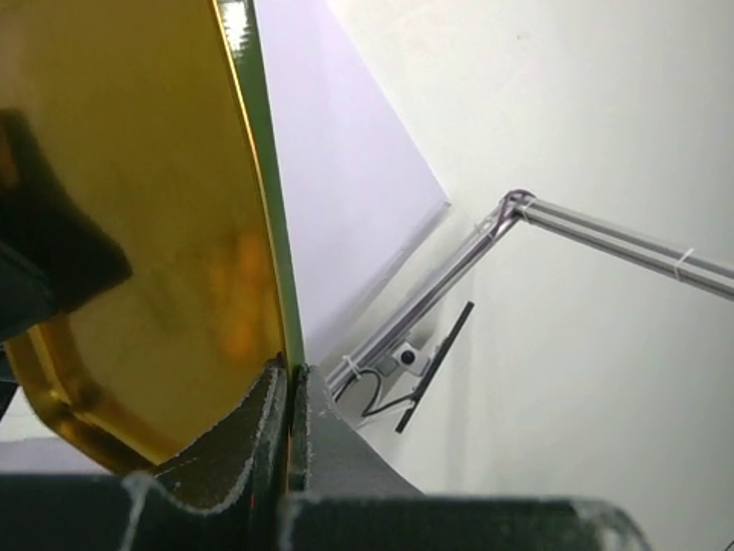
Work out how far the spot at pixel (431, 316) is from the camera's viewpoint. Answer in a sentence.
That's 112.1 centimetres.
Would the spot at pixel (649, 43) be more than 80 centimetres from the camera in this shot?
yes
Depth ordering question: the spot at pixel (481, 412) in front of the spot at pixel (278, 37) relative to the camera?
no
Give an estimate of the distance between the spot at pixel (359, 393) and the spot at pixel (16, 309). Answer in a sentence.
I'd say 82.5 centimetres.
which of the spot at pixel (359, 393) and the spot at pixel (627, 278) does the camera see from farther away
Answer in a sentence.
That would be the spot at pixel (627, 278).
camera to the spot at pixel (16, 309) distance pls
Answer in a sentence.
The camera is 21.0 centimetres from the spot at pixel (16, 309).
